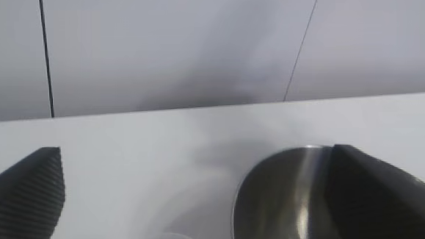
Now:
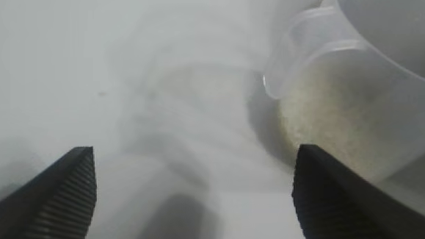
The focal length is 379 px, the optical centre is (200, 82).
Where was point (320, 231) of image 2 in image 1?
on the gripper
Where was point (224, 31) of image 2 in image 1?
out of view
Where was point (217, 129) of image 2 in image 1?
out of view
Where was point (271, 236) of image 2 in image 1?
out of view
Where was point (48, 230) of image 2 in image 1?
on the gripper
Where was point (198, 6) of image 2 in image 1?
[90, 226]
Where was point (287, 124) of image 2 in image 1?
out of view
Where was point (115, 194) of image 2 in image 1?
out of view
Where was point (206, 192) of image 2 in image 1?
out of view
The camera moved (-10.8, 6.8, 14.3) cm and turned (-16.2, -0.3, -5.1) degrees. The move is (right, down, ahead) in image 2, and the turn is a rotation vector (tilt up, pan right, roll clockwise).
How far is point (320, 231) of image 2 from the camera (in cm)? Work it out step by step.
Same point in image 1: it moves with the camera, so can't triangulate
Estimated depth: about 10.3 cm
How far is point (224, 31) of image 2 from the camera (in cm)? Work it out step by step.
Same point in image 1: out of view, so can't triangulate
Estimated depth: about 22.9 cm
